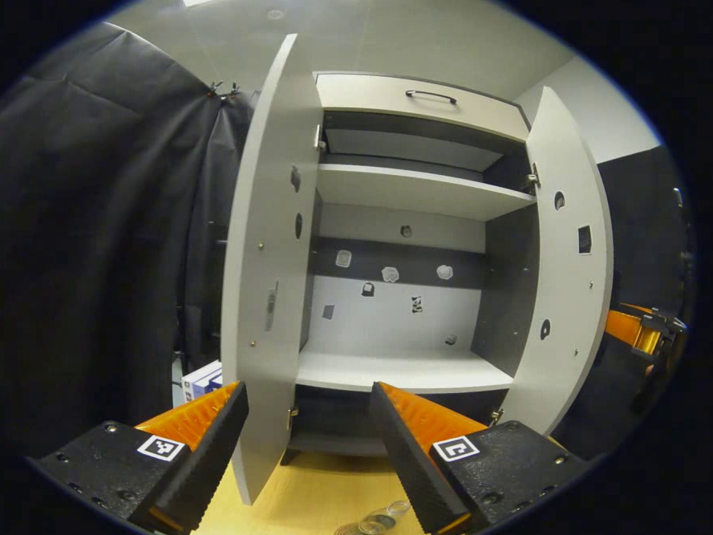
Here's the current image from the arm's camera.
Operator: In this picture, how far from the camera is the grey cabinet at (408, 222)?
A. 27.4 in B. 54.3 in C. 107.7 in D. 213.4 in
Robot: A.
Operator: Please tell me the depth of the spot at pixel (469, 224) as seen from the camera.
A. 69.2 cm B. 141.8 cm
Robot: A.
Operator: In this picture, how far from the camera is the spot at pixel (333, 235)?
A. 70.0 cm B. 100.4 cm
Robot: A.
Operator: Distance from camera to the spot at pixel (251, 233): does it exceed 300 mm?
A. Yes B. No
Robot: B.
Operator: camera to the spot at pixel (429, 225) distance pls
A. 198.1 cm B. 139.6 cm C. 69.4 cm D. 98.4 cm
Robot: C.
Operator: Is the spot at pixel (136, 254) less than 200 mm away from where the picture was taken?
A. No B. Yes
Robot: A.
